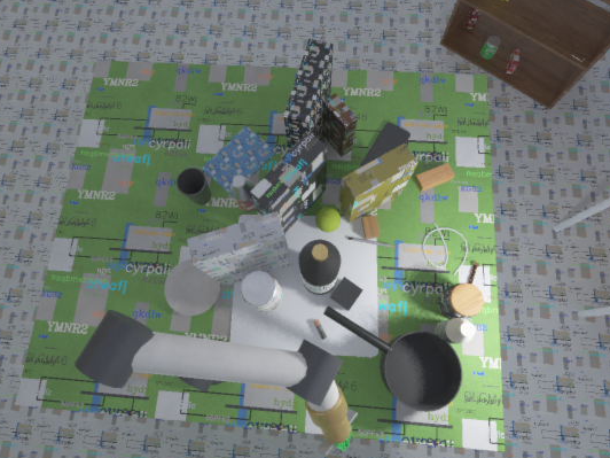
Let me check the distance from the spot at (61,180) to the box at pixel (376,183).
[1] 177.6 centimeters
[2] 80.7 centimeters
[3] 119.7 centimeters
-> 1
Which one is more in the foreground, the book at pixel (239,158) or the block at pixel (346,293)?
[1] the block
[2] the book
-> 1
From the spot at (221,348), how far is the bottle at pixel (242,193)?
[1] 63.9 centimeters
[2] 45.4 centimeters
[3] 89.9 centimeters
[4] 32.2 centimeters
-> 2
